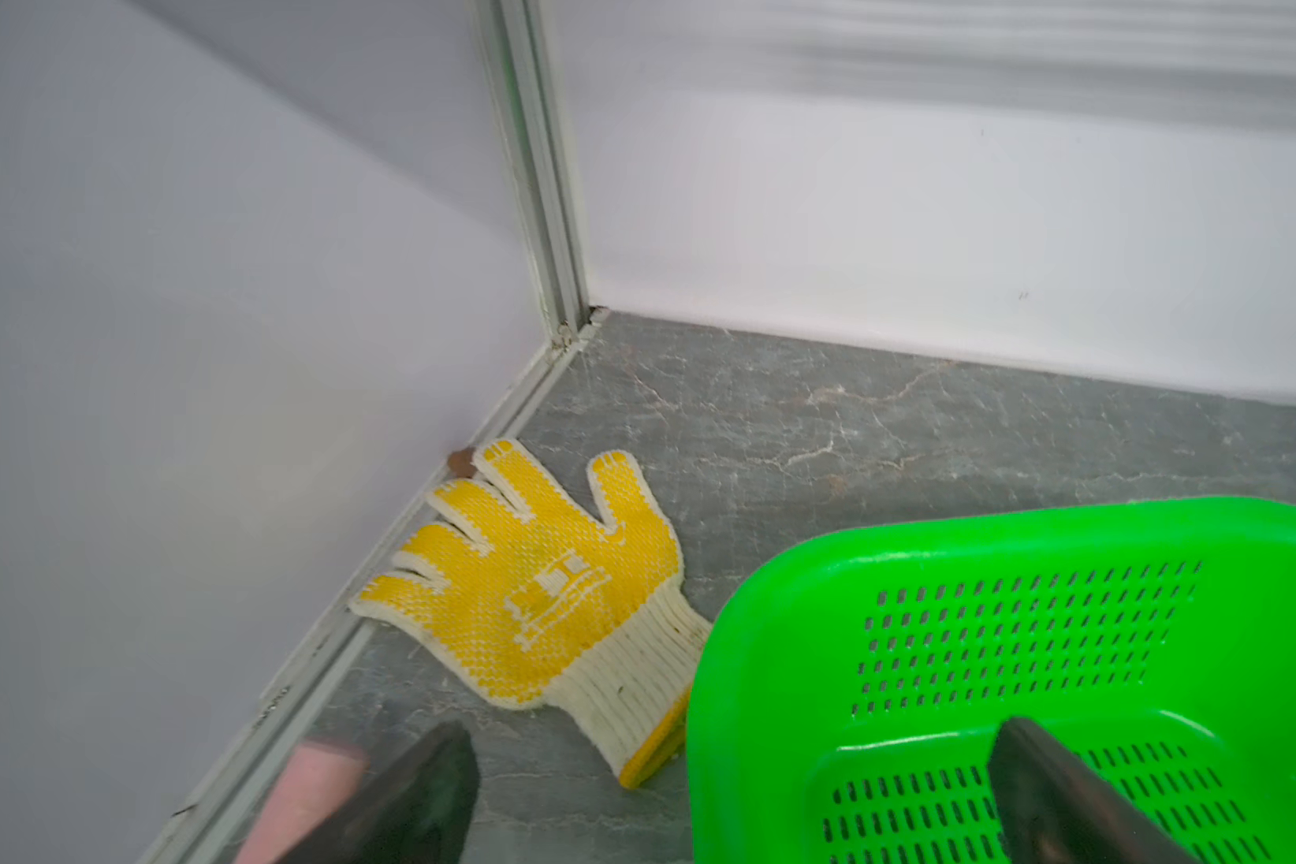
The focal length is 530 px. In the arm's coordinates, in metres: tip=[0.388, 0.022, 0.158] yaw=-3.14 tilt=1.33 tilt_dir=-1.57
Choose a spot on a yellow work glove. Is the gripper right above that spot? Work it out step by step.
Yellow work glove: at (532, 591)
Where the gripper would land: (720, 848)
Offset right in the picture: about -0.099 m
Offset up in the picture: about 0.128 m
Picture right, in the arm's axes = (cos(yaw), sin(yaw)) = (cos(-3.14), sin(-3.14)) = (-1.000, -0.002)
Picture up, in the arm's axes = (-sin(yaw), cos(yaw)) = (0.002, -1.000)
Move = offset right * picture right + offset up * picture up = -0.099 * (-1.000, -0.002) + 0.128 * (0.002, -1.000) = (0.099, -0.128) m
Goal = tip + move = (0.388, 0.022) + (0.099, -0.128) = (0.487, -0.106) m
Distance to move = sqrt(0.099^2 + (-0.128)^2) = 0.162 m
Lined up (within 0.02 m)? 0.162 >= 0.02, so no
